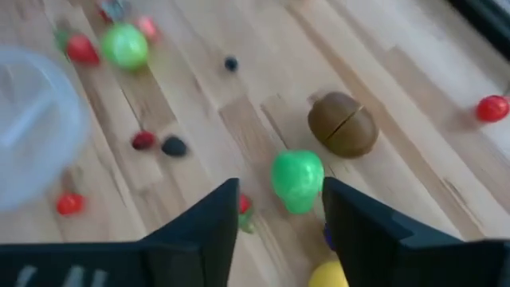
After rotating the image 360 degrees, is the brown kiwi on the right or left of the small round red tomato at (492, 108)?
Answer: Left
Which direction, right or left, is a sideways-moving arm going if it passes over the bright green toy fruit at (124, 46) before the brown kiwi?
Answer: Right
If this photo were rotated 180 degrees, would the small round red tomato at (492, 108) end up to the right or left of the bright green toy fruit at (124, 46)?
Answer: Left
